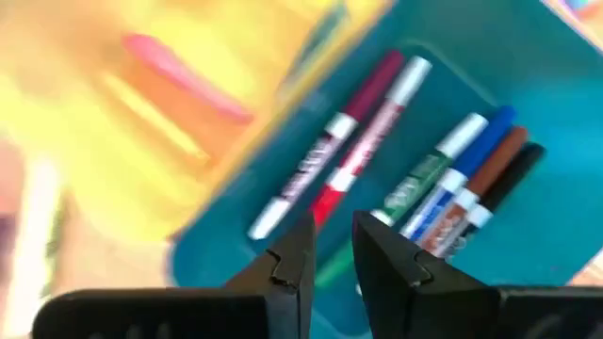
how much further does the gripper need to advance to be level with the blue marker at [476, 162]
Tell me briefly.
Approx. 0.07 meters.
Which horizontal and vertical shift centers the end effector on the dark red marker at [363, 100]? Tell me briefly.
Move 0.03 meters to the right and 0.03 meters up.
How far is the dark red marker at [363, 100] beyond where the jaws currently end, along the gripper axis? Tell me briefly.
About 0.09 meters.
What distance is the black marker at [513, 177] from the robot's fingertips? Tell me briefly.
approx 0.12 meters
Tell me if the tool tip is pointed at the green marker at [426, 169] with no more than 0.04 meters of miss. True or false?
False.
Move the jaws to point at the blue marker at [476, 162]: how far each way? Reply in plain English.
0.09 meters to the right and 0.00 meters up in the gripper's own frame.
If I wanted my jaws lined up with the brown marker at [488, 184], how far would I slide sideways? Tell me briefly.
Just about 0.09 meters to the right.
